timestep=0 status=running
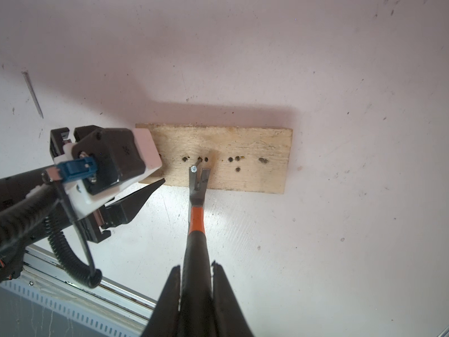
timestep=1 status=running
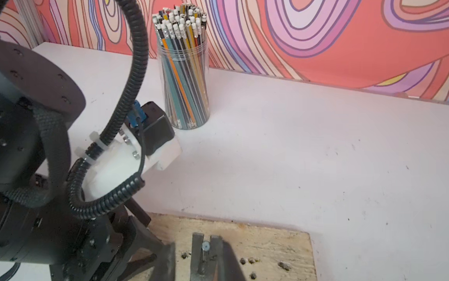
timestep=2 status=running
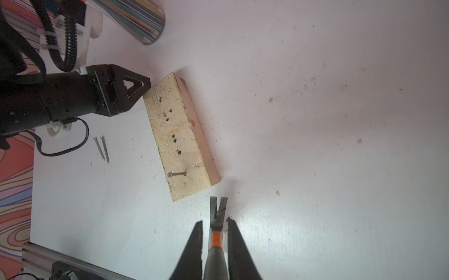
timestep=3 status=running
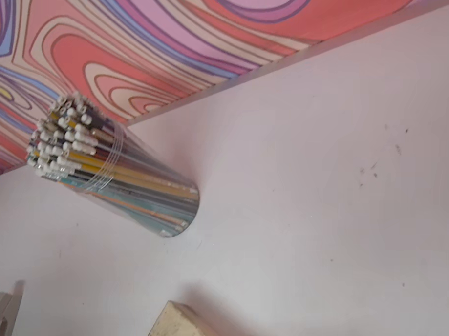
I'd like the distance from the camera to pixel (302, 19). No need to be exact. 47 centimetres
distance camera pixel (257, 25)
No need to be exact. 48 centimetres
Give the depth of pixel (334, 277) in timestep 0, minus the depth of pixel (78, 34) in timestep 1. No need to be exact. -36 centimetres
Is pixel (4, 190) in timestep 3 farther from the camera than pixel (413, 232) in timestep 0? Yes
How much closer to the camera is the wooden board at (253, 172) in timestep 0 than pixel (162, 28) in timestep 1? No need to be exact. 10 centimetres
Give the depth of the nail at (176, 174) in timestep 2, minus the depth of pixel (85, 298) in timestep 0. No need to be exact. -9 centimetres
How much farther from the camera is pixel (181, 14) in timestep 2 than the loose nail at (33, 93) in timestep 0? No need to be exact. 8 centimetres
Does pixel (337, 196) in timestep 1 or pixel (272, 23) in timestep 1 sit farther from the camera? Pixel (272, 23) in timestep 1
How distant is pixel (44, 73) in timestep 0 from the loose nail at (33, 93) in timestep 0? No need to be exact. 4 centimetres
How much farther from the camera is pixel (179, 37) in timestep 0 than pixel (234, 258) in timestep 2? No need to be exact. 18 centimetres
